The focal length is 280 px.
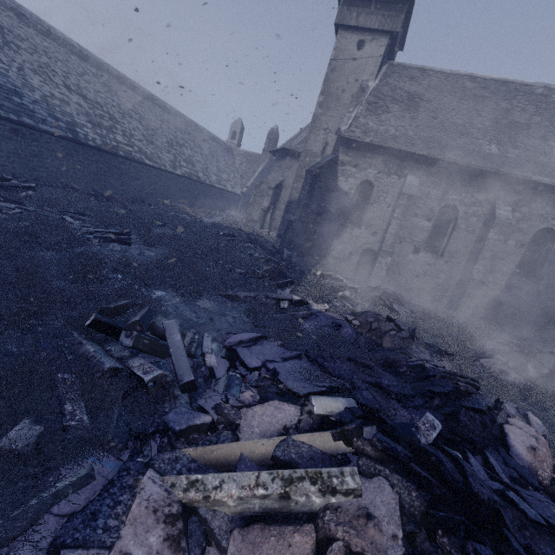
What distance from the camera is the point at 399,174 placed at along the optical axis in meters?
14.6

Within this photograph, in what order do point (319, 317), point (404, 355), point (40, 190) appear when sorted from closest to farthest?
1. point (404, 355)
2. point (319, 317)
3. point (40, 190)

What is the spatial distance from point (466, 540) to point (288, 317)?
4220 mm

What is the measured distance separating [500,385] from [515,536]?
4843 millimetres

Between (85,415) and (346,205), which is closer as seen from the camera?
(85,415)

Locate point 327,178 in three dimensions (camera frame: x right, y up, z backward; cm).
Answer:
(278, 553, -1545)

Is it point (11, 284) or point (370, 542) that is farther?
point (11, 284)

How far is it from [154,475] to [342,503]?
4.97 feet

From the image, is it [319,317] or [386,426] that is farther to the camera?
[319,317]

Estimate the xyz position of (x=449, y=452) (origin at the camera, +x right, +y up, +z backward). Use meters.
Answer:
(1.77, -1.80, -2.86)

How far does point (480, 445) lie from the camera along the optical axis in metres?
3.41

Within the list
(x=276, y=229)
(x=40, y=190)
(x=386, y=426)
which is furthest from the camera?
(x=276, y=229)

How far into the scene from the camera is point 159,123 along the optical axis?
79.4 ft

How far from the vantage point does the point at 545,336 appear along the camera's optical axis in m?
13.3

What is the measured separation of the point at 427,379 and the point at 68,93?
21852mm

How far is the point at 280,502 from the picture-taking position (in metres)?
2.20

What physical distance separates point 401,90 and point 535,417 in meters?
17.8

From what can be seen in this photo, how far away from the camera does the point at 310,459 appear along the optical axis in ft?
8.37

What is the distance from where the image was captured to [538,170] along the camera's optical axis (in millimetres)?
13000

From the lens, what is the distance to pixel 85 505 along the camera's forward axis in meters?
2.01

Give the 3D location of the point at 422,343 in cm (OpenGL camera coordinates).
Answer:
(354, -161, -675)

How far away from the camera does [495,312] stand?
46.6 feet

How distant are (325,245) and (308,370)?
12.5 metres
